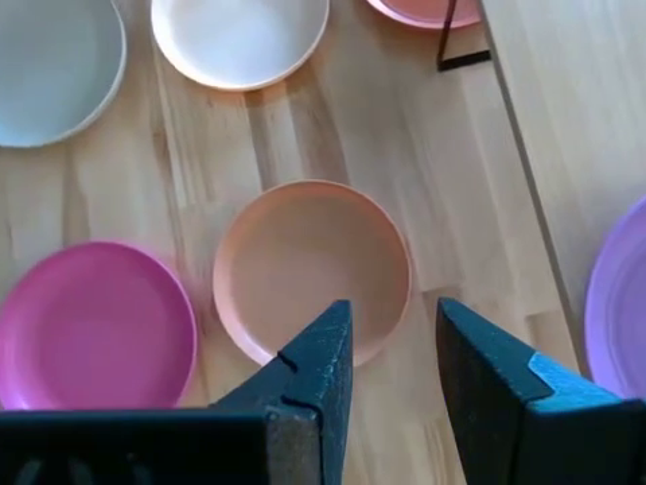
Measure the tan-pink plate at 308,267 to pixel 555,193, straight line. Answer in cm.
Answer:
23.5 cm
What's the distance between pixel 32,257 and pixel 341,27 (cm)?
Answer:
39.9 cm
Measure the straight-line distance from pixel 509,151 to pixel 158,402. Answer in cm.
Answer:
42.1 cm
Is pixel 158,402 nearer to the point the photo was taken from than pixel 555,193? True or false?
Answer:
false
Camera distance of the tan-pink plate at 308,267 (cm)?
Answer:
43.2 cm
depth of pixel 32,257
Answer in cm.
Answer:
46.5 cm
